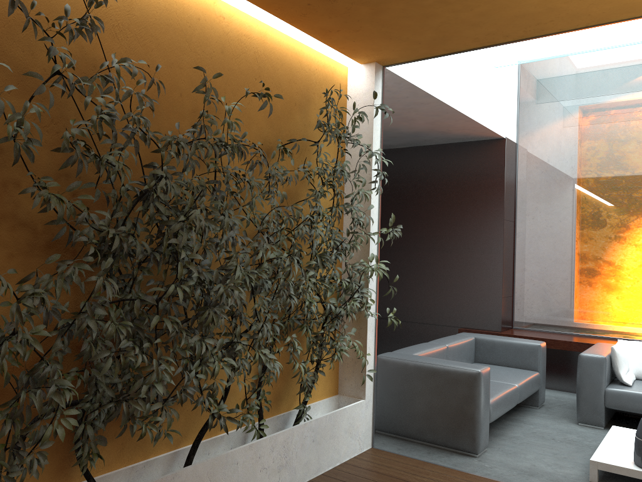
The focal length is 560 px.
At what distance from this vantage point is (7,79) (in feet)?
7.64

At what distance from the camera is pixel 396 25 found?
360cm

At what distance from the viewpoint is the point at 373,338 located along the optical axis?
14.2 feet

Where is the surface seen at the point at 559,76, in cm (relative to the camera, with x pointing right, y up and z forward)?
(300, 206, 700)

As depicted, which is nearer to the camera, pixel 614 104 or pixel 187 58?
pixel 187 58

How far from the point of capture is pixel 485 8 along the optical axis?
10.9 ft

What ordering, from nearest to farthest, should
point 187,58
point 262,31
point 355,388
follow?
point 187,58, point 262,31, point 355,388

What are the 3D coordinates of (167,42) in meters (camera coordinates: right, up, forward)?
(-0.83, 1.07, 2.99)

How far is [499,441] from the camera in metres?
4.60

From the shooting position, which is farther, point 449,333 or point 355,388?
point 449,333

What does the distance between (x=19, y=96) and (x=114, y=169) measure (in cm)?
49

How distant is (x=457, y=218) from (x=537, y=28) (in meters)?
3.80

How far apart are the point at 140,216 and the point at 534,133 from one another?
5777mm

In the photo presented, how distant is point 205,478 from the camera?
2.93m

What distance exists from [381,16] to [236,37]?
0.91 m

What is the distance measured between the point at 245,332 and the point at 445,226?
4.74m

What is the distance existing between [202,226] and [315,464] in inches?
76.8

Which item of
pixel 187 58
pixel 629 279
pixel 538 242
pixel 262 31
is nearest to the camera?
pixel 187 58

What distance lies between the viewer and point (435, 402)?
14.4 ft

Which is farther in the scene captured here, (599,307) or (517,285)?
(517,285)

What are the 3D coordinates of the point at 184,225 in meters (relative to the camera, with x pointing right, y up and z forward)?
(-0.60, 0.07, 2.45)

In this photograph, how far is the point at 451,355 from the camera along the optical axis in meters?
5.46

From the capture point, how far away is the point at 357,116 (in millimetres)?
3995
